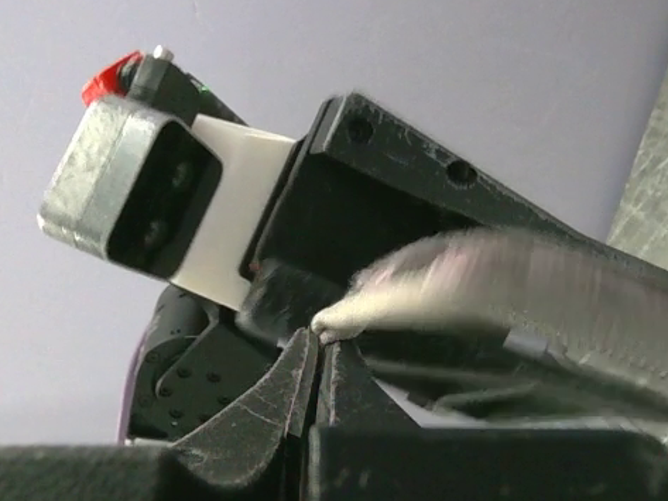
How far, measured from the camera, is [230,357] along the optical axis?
0.275m

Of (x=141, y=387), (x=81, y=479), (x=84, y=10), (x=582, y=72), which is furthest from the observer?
(x=582, y=72)

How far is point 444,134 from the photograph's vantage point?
2.013 ft

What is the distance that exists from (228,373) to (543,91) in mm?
470

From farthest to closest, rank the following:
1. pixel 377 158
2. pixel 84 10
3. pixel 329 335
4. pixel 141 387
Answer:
pixel 84 10 → pixel 141 387 → pixel 377 158 → pixel 329 335

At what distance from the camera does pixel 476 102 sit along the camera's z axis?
1.987 ft

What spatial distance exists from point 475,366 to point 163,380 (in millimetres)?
160

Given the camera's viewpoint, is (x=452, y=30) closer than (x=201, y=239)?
No

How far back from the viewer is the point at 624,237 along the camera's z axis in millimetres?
618

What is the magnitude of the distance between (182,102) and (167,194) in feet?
0.091

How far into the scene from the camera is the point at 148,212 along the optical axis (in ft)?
0.548

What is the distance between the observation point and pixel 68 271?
633 mm

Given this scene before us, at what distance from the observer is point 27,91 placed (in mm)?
576

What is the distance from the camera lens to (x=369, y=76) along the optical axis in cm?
59.0

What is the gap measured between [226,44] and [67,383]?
0.399 metres

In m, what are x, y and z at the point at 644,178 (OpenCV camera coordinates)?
(0.311, -0.072, 0.603)

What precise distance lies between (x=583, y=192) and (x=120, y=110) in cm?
58.1

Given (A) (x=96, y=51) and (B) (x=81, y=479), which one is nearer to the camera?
(B) (x=81, y=479)

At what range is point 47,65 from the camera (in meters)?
0.570

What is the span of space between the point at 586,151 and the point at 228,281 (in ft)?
1.790

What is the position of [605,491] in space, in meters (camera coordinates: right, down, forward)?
(0.014, 0.013, 0.031)

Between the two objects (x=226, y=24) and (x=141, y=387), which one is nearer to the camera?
(x=141, y=387)

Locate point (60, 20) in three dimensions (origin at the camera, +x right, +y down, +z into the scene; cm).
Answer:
(-24.5, -20.6, 55.9)
